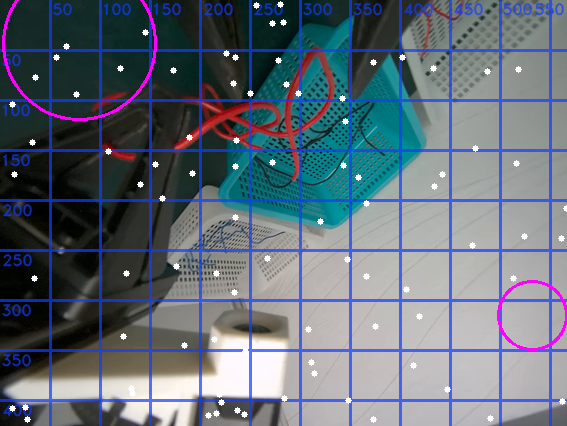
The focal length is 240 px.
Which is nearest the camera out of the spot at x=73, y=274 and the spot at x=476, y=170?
The spot at x=73, y=274 is the nearer one.
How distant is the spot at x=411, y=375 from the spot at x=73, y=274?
Just about 558 millimeters.
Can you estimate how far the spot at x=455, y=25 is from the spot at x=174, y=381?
Around 585 millimeters.
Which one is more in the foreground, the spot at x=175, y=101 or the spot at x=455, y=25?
The spot at x=175, y=101.
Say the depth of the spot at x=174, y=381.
Around 82 millimeters.
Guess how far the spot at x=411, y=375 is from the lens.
Close to 443 millimeters.
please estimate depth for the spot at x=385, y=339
Approximately 485 millimeters.
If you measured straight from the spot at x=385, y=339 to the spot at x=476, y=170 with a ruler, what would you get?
360 millimeters or so.
